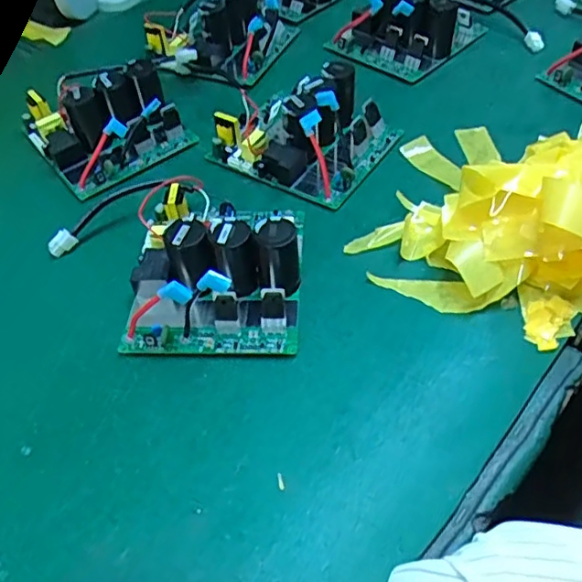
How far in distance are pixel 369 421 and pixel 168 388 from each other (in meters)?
0.131

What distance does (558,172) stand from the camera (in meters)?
0.391

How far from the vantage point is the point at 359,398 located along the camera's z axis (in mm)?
379

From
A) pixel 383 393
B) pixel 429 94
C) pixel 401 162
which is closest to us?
pixel 383 393

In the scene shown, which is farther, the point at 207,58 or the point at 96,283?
the point at 207,58

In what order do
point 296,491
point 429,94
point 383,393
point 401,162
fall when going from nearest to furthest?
point 296,491, point 383,393, point 401,162, point 429,94

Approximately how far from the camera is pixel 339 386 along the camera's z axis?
1.263 ft

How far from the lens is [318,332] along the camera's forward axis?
414mm

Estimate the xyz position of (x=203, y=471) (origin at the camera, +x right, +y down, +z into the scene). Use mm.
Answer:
(-52, 107, 354)

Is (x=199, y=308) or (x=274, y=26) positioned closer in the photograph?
(x=199, y=308)

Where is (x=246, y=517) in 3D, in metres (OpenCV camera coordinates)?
(-0.025, 0.126, 0.336)

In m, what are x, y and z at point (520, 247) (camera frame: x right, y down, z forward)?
(0.155, -0.029, 0.406)

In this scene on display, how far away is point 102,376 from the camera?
401 mm

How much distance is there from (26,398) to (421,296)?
0.278 meters

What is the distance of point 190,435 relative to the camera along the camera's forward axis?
370 mm

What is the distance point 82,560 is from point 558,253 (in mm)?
336

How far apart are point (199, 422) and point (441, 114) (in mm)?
374

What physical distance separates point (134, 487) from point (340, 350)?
0.505 ft

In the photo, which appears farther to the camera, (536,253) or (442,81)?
(442,81)

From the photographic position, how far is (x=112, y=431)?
374 mm

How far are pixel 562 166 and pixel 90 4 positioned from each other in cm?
61.2

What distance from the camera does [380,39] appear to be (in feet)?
2.100

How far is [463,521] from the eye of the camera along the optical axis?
12.86 inches
